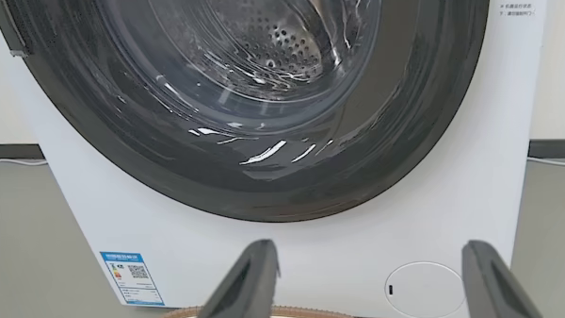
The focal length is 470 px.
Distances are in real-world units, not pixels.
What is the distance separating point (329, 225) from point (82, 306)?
18.63 inches

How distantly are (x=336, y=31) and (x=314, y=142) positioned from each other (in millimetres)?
116

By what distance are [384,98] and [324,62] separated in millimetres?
82

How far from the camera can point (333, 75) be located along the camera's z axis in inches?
18.89

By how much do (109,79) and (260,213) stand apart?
0.708ft

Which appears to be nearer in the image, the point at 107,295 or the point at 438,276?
the point at 438,276

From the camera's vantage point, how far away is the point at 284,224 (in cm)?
58.8

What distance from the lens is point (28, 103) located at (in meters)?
0.585

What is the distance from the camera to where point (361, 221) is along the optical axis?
21.81 inches

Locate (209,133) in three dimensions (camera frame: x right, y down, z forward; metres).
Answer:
(-0.079, -0.027, 0.537)

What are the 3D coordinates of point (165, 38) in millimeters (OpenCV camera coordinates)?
(-125, -130, 536)

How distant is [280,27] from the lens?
0.504m

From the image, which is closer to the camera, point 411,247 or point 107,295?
point 411,247

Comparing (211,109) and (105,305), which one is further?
(105,305)

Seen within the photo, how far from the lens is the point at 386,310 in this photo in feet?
2.059

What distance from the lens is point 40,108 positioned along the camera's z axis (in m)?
0.587

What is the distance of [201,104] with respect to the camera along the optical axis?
542 mm

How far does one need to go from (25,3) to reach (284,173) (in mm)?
299

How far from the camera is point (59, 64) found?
1.712 ft

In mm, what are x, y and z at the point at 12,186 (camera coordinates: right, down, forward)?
(-651, 69, 1243)

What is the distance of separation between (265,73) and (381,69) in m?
0.145
